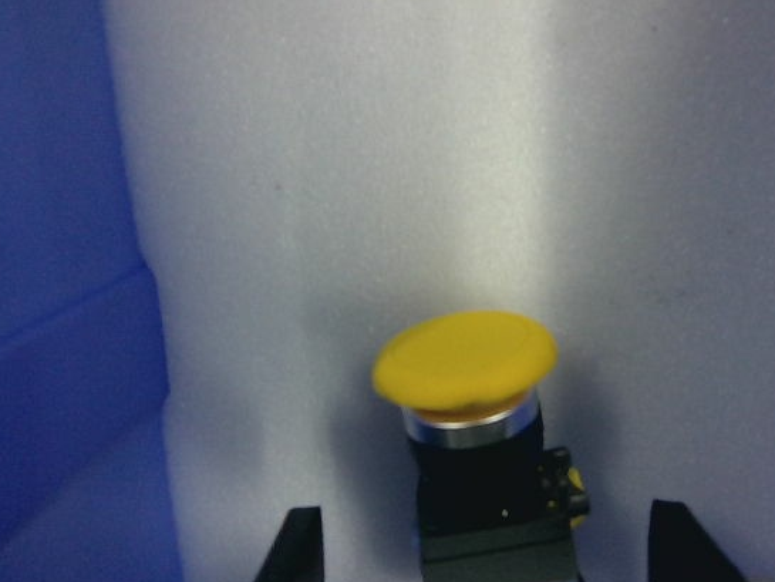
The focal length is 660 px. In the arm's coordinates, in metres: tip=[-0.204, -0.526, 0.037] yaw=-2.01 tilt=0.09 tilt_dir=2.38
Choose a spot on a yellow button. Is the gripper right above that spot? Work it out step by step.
Yellow button: at (462, 360)
Spot straight below the gripper: (483, 531)
Gap right in the picture ~ -0.006 m
Gap up in the picture ~ 0.047 m
Picture right, in the arm's axes = (cos(yaw), sin(yaw)) = (cos(-2.01), sin(-2.01)) = (-0.425, -0.905)
Picture up, in the arm's axes = (-sin(yaw), cos(yaw)) = (0.905, -0.425)
Move = gap right * picture right + gap up * picture up = -0.006 * (-0.425, -0.905) + 0.047 * (0.905, -0.425) = (0.045, -0.015) m
Target = tip + move = (-0.204, -0.526) + (0.045, -0.015) = (-0.159, -0.541) m
Distance to move = sqrt(0.045**2 + (-0.015)**2) = 0.047 m
Lined up (within 0.02 m)? 0.047 >= 0.02, so no
